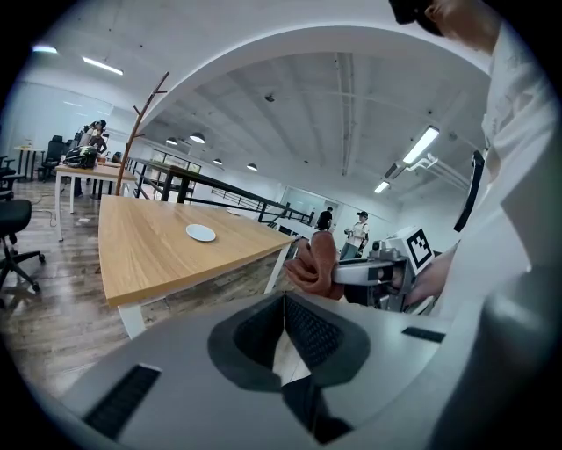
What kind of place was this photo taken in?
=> An open-plan office or workshop
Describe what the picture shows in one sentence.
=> A fisheye view over a gripper shows a person in pale clothing beside a table holding a small round dish, in a large room with chairs, railings and other people in the background.
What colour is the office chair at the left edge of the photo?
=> Black
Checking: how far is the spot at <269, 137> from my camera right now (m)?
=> 4.37
